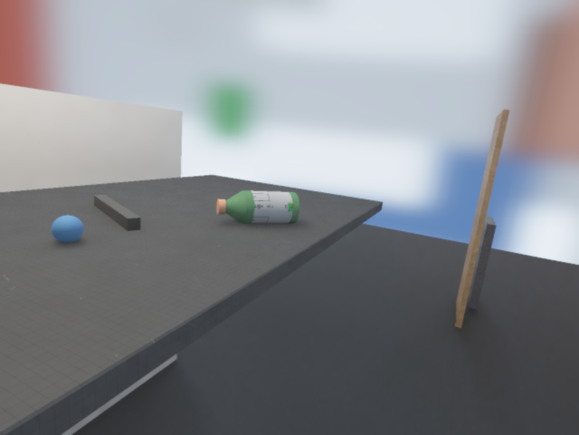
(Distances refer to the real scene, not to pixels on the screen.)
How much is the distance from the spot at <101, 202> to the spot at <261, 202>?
0.321 metres
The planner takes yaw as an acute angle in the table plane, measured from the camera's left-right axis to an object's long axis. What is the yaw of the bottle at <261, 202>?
21°
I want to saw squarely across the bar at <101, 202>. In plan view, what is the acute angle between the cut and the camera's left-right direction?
43°
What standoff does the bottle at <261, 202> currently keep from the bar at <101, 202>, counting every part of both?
0.143 metres
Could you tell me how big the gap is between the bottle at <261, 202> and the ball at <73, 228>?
0.233 metres
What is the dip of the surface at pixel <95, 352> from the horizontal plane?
0°
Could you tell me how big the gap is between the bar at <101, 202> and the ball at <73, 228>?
0.074 metres
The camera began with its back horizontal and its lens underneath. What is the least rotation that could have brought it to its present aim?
77°
